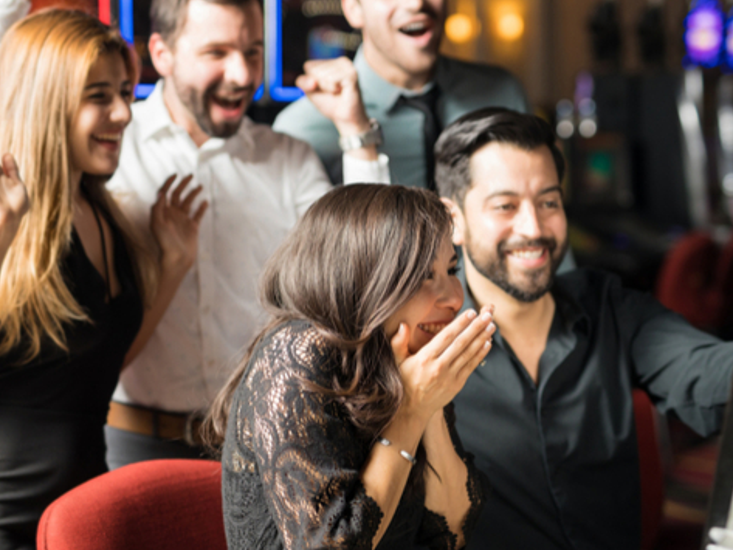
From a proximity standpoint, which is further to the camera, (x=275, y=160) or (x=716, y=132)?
(x=716, y=132)

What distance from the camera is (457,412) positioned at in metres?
1.67

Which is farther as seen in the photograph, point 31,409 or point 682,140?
point 682,140

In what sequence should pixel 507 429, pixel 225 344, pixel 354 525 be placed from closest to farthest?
pixel 354 525, pixel 507 429, pixel 225 344

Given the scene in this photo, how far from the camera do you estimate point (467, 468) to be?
54.7 inches

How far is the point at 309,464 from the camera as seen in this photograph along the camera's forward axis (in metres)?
1.12

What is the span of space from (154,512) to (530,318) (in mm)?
708

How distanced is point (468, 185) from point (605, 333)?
0.37m

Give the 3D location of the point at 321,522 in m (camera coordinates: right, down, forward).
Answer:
(-0.05, 0.27, 1.11)

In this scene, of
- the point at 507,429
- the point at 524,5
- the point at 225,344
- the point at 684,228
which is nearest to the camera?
the point at 507,429

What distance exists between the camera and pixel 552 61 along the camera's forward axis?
860 centimetres

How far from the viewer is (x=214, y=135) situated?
1.96m

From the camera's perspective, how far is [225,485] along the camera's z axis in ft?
4.15

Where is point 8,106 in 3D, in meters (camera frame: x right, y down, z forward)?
(-0.58, -0.28, 1.64)

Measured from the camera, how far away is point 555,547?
1.64 metres

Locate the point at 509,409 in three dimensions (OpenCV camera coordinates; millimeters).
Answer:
(240, 226, 1669)

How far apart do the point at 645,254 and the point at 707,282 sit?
2.72ft

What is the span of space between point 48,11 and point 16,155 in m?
0.26

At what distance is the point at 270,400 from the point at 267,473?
0.27 feet

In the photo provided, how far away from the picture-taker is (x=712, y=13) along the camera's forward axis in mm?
7449

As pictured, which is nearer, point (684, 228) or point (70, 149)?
point (70, 149)

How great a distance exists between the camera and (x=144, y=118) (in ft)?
6.57

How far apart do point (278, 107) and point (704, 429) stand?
153 centimetres
